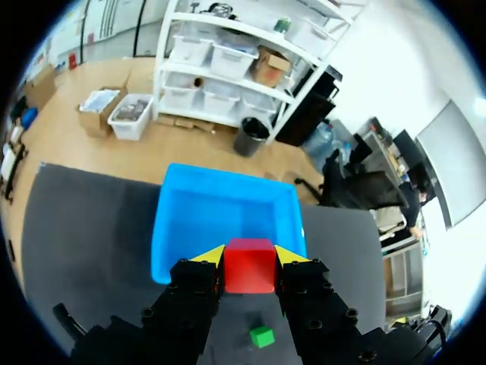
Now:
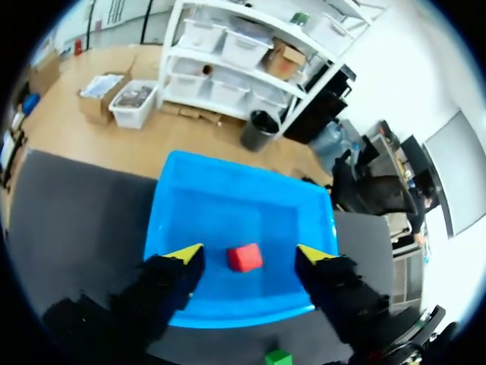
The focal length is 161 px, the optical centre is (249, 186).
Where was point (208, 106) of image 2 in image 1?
[201, 116]
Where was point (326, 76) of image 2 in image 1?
[311, 80]
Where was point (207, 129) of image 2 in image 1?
[202, 138]
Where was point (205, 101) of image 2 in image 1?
[198, 111]
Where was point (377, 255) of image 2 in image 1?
[363, 246]
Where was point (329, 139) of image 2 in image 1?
[320, 140]
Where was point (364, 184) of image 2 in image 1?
[354, 181]
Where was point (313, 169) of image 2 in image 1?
[306, 170]
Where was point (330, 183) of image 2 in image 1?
[322, 182]
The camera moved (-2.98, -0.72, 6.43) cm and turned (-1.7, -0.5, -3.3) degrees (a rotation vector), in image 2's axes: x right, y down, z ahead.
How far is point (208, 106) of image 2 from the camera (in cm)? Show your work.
Match in image 1: (201, 116)
Lens distortion: too large to triangulate
Estimated depth ≈ 113.5 cm
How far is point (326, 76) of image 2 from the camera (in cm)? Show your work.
Match in image 1: (311, 80)
Lens distortion: too large to triangulate
Estimated depth ≈ 84.6 cm
